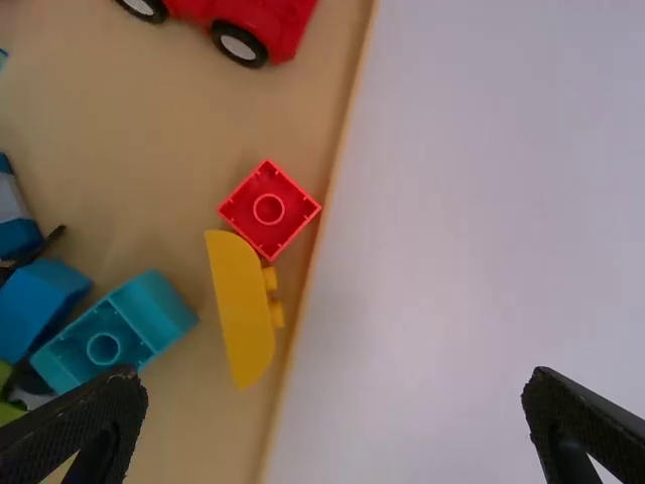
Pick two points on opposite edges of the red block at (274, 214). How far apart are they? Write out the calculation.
True size ≈ 3.2 cm
Opposite edges: (242, 184), (295, 234)
Size in the image = √((295 − 242)² + (234 − 184)²) = 73 px
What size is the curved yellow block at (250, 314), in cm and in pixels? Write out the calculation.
True size ≈ 5.6 cm
Opposite edges: (236, 235), (262, 373)
Size in the image = √((262 − 236)² + (373 − 235)²) = 140 px
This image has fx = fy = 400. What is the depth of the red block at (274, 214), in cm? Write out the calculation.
Depth = focal length × true size ÷ size in the image = 400 × 3.2 ÷ 73 = 17.5 cm
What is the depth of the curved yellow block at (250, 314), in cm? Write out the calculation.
Depth = focal length × true size ÷ size in the image = 400 × 5.6 ÷ 140 = 16.0 cm
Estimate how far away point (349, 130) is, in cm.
19.5
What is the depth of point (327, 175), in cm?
19.2
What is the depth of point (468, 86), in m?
0.203
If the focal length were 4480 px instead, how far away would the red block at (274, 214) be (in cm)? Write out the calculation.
Depth = focal length × true size ÷ size in the image = 4480 × 3.2 ÷ 73 = 196.4 cm
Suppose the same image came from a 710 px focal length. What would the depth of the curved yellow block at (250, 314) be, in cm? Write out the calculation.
Depth = focal length × true size ÷ size in the image = 710 × 5.6 ÷ 140 = 28.4 cm
